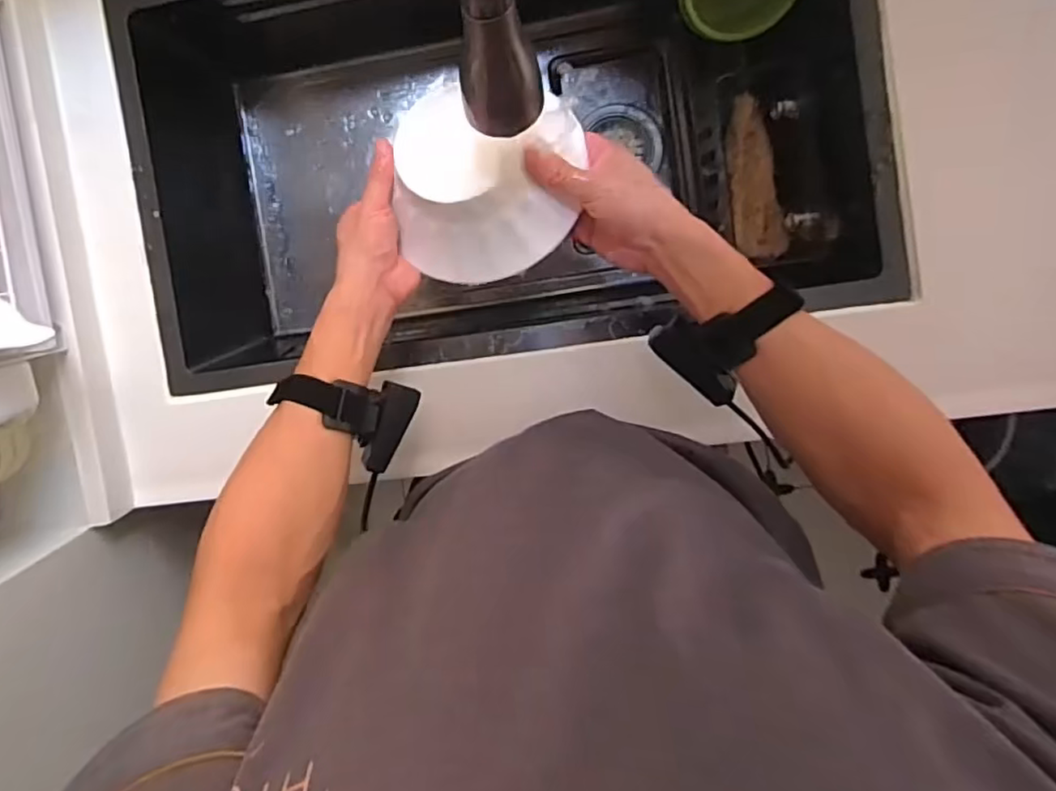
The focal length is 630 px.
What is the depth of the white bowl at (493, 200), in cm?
48.4
